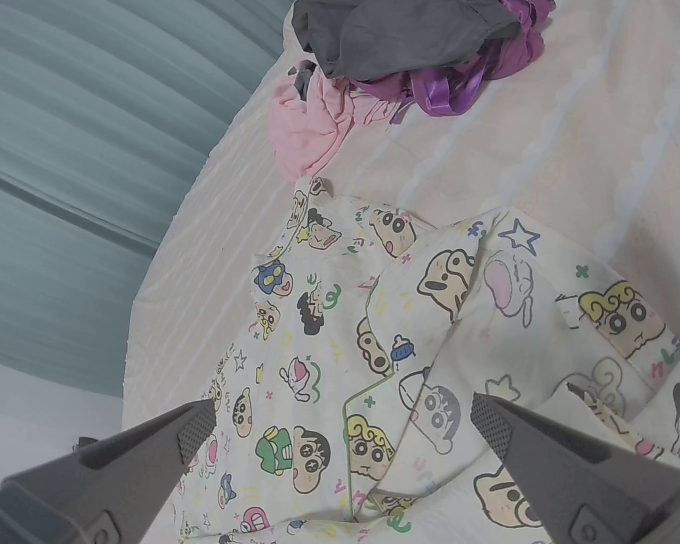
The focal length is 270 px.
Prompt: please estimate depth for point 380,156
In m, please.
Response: around 0.282 metres

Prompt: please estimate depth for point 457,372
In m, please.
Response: around 0.152 metres

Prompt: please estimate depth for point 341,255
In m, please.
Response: around 0.241 metres

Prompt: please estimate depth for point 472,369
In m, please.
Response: around 0.146 metres

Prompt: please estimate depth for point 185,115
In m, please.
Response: around 1.130 metres

